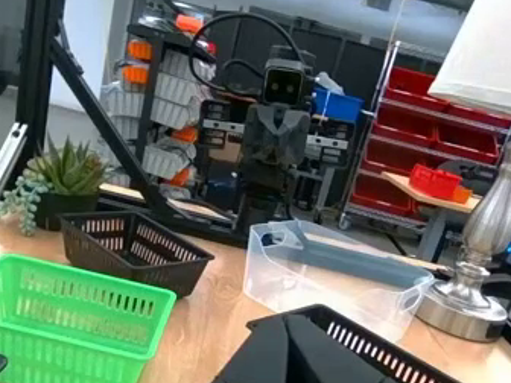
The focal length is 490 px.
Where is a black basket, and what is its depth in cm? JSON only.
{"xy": [158, 250], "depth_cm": 58.3}
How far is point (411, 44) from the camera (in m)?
4.228
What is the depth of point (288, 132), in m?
0.543
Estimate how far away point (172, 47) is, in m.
2.557
